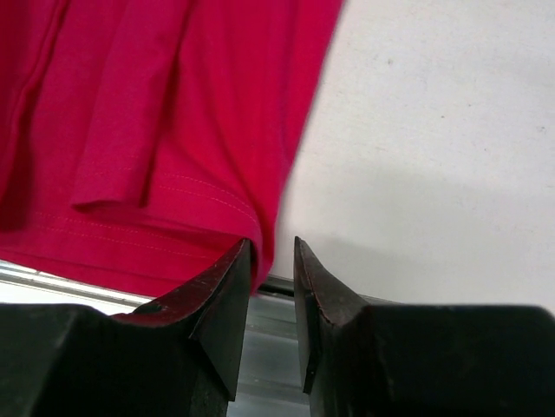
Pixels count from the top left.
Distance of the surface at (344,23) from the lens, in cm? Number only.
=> 20.6
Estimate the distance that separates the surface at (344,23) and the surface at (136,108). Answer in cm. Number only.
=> 13.2
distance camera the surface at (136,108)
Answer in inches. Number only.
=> 6.9
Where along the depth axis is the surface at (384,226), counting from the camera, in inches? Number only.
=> 7.4
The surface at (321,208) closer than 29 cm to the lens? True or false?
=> true
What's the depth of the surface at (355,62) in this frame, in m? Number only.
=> 0.203
